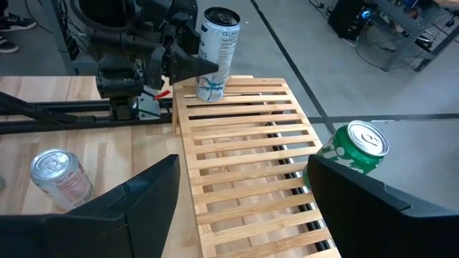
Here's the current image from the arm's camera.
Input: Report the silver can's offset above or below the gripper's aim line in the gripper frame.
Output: Down: 13.8 cm.
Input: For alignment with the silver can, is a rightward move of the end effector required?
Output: No.
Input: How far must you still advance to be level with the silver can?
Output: Around 20.7 cm.
